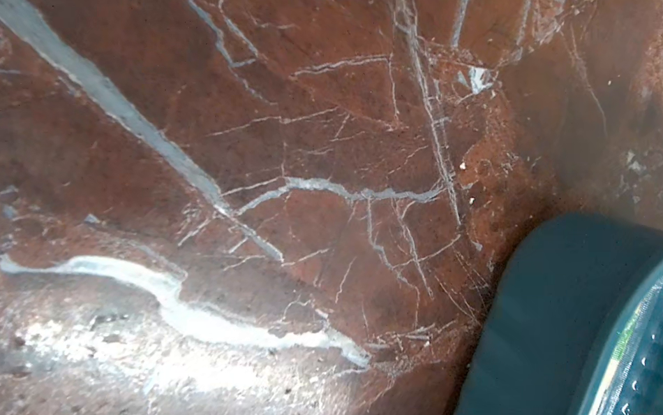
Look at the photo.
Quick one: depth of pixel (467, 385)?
Roughly 0.202 m.
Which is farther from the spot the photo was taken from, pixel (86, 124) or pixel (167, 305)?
Pixel (167, 305) is farther.
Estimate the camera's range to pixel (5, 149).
Estimated at 0.129 m.
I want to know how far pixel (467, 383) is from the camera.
Estimated at 0.203 m.
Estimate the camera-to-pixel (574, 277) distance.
Depth: 0.165 m.
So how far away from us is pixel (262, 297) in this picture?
Around 0.168 m.
